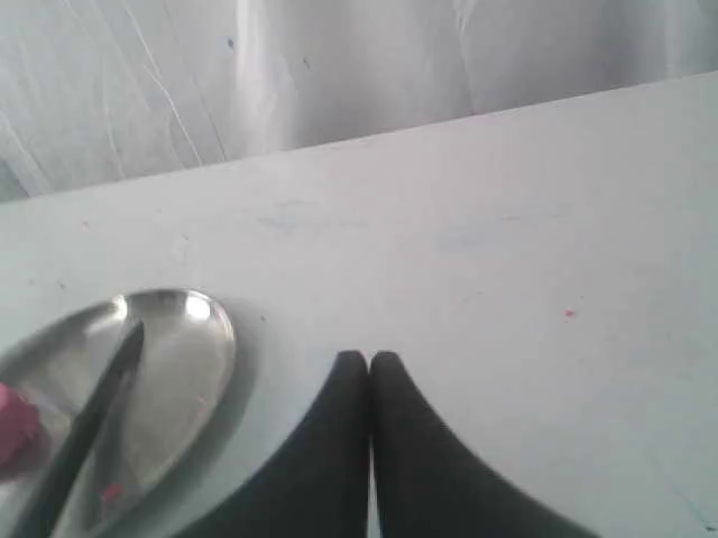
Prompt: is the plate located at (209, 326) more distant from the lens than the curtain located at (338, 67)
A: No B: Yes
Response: A

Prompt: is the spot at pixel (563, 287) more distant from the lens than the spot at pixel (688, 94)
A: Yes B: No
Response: B

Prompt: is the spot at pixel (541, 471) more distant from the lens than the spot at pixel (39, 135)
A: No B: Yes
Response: A

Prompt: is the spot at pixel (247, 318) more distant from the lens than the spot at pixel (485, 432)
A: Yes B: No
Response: A

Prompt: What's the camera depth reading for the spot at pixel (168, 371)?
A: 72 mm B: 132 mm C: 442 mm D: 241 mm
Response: C

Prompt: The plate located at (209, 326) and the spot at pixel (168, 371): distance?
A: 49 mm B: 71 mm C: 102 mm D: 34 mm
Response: A

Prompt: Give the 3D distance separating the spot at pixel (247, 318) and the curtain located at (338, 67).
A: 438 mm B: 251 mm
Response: A

